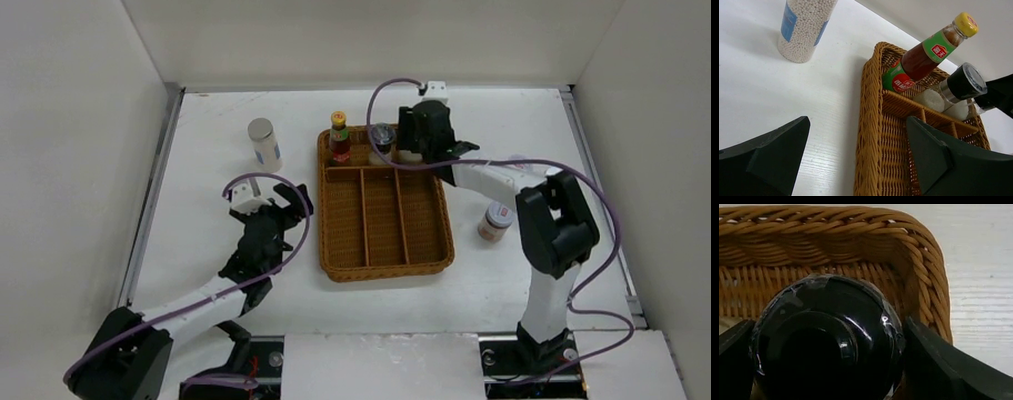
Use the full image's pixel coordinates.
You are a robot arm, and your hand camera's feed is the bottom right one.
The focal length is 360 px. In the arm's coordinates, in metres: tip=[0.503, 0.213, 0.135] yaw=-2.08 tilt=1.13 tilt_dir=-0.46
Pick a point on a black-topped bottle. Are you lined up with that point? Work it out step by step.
Black-topped bottle: pixel (826, 347)
Spot straight below the gripper: (829, 327)
Gap right in the picture ≈ 0.004 m
Gap up in the picture ≈ -0.011 m
Picture right, in the arm's axes = (cos(yaw), sin(yaw)) = (cos(-2.08), sin(-2.08)) = (-0.487, -0.873)
Picture up, in the arm's axes = (-sin(yaw), cos(yaw)) = (0.873, -0.487)
Move = gap right × picture right + gap up × picture up = 0.004 × (-0.487, -0.873) + (-0.011) × (0.873, -0.487) = (-0.012, 0.002) m
Goal = tip + move = (0.503, 0.213) + (-0.012, 0.002) = (0.491, 0.215) m
Distance to move = √((-0.012)² + 0.002²) = 0.012 m
Lined up (within 0.02 m)? 0.012 < 0.02, so yes
